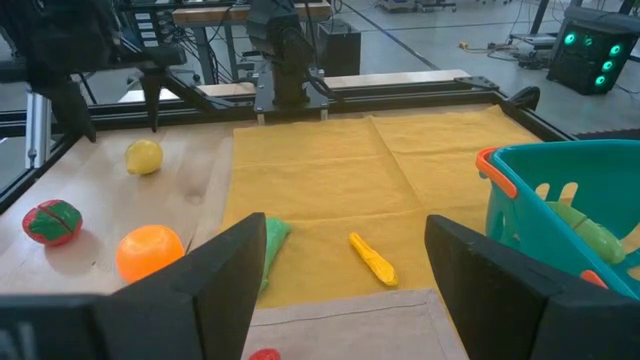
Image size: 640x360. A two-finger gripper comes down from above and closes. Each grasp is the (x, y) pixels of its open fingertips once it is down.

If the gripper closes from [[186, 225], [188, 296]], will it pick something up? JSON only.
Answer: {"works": false, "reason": "slips"}

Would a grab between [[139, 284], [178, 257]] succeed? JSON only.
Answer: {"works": false, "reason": "too_narrow"}

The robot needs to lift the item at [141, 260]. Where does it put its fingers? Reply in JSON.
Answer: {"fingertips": [[101, 286], [202, 242]]}

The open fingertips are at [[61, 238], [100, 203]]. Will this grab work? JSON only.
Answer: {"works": false, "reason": "finger_hits_object"}

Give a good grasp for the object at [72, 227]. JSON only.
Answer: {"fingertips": [[43, 252], [87, 214]]}

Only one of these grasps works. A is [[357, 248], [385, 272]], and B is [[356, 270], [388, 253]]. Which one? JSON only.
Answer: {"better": "B", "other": "too_narrow"}

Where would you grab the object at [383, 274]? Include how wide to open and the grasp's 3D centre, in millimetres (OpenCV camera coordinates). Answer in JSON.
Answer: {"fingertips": [[354, 268], [387, 252]], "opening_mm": 36, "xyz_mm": [48, 75, 297]}

